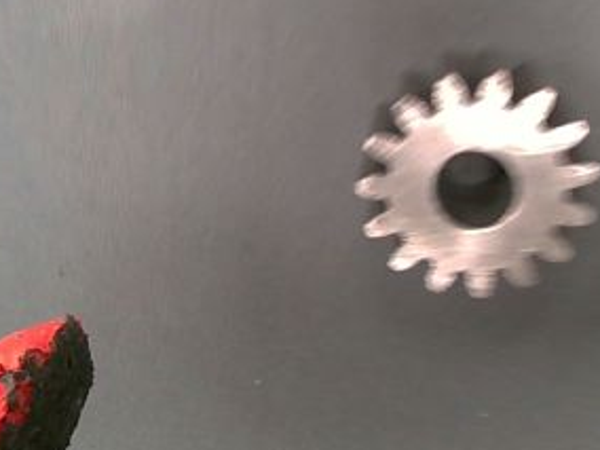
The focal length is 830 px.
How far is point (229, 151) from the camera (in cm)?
16.8
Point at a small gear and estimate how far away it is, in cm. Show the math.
Position in the image: (493, 134)
Edge pixels: (463, 280), (494, 73)
Span in pixels = √((494 − 463)² + (280 − 73)²) = 209 px
Real span ≈ 3.8 cm
Depth = focal length × real span ÷ span in pixels = 830 × 3.8 ÷ 209 = 15.1 cm
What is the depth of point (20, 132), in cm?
16.9
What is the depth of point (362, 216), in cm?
17.1
